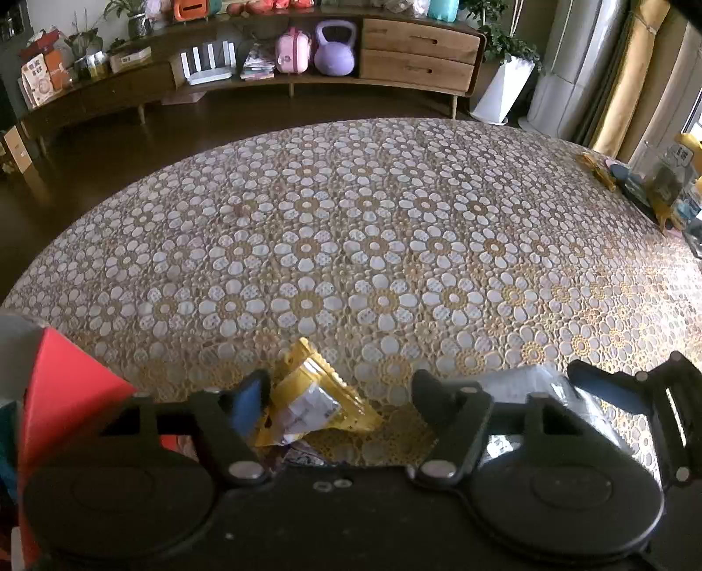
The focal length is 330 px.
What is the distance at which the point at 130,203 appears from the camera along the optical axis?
252 mm

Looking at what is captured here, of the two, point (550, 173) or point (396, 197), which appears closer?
point (396, 197)

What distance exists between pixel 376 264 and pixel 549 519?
19.3 cm

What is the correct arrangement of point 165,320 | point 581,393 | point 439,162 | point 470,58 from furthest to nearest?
point 470,58 → point 439,162 → point 165,320 → point 581,393

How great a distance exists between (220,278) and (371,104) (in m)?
1.446

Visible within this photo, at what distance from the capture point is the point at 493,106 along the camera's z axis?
4.078ft

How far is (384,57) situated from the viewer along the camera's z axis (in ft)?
3.522

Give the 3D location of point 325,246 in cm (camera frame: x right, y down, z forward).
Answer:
(-1.3, -3.7, 22.9)

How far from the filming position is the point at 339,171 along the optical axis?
276 millimetres

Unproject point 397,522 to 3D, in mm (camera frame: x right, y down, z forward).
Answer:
(9, 39, 47)

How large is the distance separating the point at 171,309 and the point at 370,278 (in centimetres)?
13.6

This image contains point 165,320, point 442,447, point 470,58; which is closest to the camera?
point 442,447

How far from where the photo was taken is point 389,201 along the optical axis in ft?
0.846

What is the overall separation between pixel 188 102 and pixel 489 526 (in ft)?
6.290

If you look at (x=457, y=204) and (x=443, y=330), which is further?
(x=457, y=204)

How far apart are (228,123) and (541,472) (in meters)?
1.543

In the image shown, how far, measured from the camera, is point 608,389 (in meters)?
0.125

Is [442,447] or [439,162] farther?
[439,162]

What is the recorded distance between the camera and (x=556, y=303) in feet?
0.695

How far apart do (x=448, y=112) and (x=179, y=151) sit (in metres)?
1.241

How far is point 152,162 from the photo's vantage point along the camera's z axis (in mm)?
1105

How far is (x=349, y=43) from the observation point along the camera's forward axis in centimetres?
105.2

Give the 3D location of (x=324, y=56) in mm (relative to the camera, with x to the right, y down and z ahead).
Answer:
(-84, -1011, 1089)
